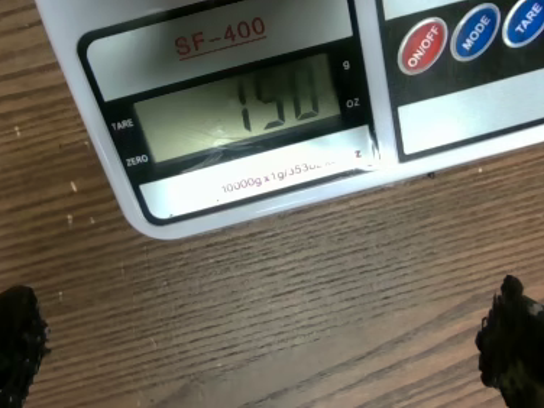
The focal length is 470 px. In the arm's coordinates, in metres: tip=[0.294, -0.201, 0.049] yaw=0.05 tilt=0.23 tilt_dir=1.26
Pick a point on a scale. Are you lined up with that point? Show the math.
Scale: at (324, 41)
Where the gripper would land: (258, 227)
Error right in the image: about 0.016 m
Error up in the image: about 0.053 m
Image right, in the arm's axes = (cos(yaw), sin(yaw)) = (cos(0.05), sin(0.05)) = (0.999, 0.050)
Image up, in the arm's axes = (-sin(yaw), cos(yaw)) = (-0.050, 0.999)
Move = error right * image right + error up * image up = 0.016 * (0.999, 0.050) + 0.053 * (-0.050, 0.999) = (0.013, 0.054) m
New position = tip + move = (0.294, -0.201) + (0.013, 0.054) = (0.307, -0.147) m
Length of the move = sqrt(0.013^2 + 0.054^2) = 0.056 m
Lined up (within 0.02 m)? 0.056 >= 0.02, so no
